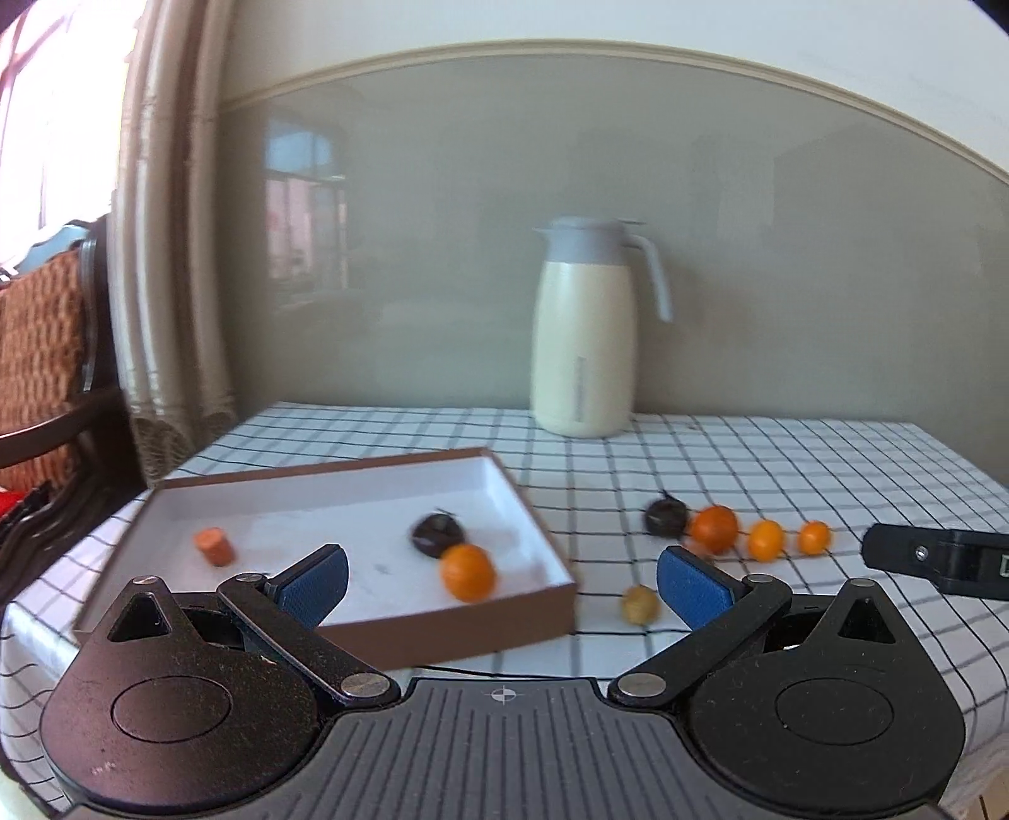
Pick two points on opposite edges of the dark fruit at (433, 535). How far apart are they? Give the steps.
True size ~ 3.9 cm
Opposite edges: (415, 548), (457, 520)
Size in the image = sqrt((457 - 415)**2 + (548 - 520)**2) = 50 px
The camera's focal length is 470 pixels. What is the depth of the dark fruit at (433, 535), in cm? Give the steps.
Depth = focal length * true size / size in the image = 470 * 3.9 / 50 = 36.7 cm
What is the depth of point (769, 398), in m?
0.660
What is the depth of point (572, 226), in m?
0.512
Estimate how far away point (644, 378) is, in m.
0.672
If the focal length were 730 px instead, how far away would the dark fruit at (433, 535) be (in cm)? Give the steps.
Depth = focal length * true size / size in the image = 730 * 3.9 / 50 = 56.9 cm
